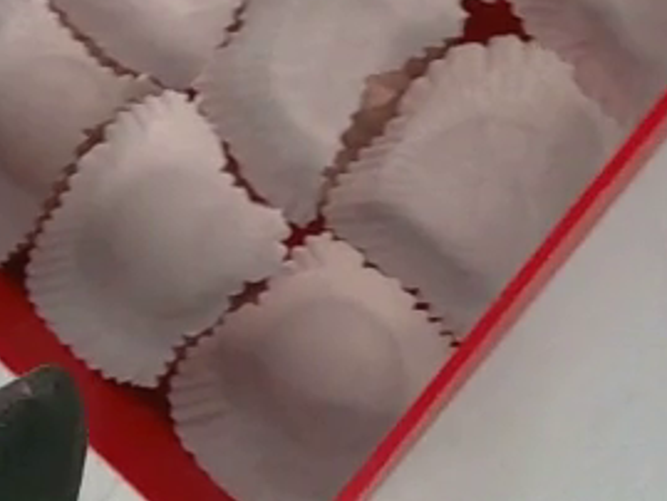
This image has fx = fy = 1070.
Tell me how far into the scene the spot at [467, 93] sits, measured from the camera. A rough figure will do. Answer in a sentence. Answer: From where the picture was taken, the spot at [467, 93] is about 31 centimeters away.
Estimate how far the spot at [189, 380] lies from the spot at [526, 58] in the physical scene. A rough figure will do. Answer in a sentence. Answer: The spot at [189, 380] lies at a distance from the spot at [526, 58] of about 14 centimeters.
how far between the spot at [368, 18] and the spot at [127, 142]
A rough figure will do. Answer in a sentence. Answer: From the spot at [368, 18] to the spot at [127, 142] it is 9 centimeters.
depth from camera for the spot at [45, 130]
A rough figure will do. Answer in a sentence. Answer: Relative to the camera, the spot at [45, 130] sits at a depth of 36 centimeters.
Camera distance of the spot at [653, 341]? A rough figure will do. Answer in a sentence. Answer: The estimated depth of the spot at [653, 341] from the camera is 31 centimeters.
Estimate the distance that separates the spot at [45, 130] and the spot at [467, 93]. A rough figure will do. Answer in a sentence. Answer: The actual distance between the spot at [45, 130] and the spot at [467, 93] is close to 14 centimeters.
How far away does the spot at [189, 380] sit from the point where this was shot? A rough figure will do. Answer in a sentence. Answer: The z-distance from the camera to the spot at [189, 380] is 34 centimeters.
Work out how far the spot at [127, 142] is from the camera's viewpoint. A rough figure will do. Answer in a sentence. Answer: From the lens, the spot at [127, 142] is about 34 centimeters away.
